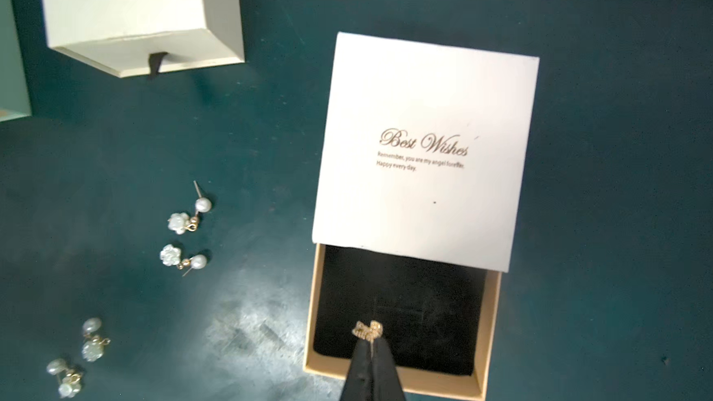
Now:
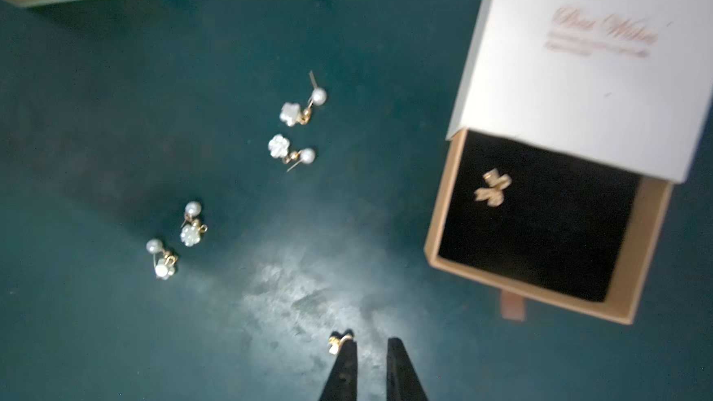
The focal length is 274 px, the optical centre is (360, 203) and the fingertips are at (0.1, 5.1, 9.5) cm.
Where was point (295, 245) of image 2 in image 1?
[197, 348]
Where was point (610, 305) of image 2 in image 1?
[471, 381]
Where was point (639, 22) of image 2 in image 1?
[451, 138]
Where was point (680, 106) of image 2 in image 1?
[495, 207]
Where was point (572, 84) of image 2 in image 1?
[403, 196]
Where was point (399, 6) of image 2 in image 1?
[270, 114]
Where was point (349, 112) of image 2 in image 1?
[236, 214]
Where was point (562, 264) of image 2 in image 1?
[431, 344]
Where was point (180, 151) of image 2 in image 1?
[75, 268]
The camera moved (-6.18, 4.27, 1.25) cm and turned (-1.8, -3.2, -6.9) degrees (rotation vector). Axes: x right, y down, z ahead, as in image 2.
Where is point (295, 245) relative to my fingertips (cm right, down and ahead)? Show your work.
In image 1: (197, 348)
Lens distortion: small
Corrected for the turn = (197, 348) rotated by (1.8, 3.2, 6.9) degrees = (204, 314)
Shift in x = 204 - 295 = -91 px
Pixels from centre = 204 - 360 = -156 px
Depth = (focal length * move right - pixels from centre * move ahead) / shift = (274 * (-6.18) - (-156) * 1.25) / (-91) = (-1693.32 - (-195)) / (-91) = -1498.32 / (-91) = 16.5 cm
Right of the camera ~ -4.0 cm
Down from the camera ~ 2.4 cm
Offset = (right, down, depth) - fingertips = (-4.0, 2.4, 16.5) - (0.1, 5.1, 9.5) = (-4.1, -2.7, 7.0) cm
Between the fingers? no
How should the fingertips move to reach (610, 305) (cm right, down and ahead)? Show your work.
In image 1: (471, 381)
Lens distortion: small
Corrected for the turn = (471, 381) rotated by (1.8, 3.2, 6.9) degrees = (465, 386)
Shift in x = 465 - 610 = -145 px
Pixels from centre = 465 - 360 = 105 px
Depth = (focal length * move right - pixels from centre * move ahead) / shift = (274 * (-6.18) - 105 * 1.25) / (-145) = (-1693.32 - 131.25) / (-145) = -1824.57 / (-145) = 12.6 cm
Right of the camera ~ 11.5 cm
Down from the camera ~ 4.4 cm
Offset = (right, down, depth) - fingertips = (11.5, 4.4, 12.6) - (0.1, 5.1, 9.5) = (11.4, -0.7, 3.1) cm
Between the fingers? no
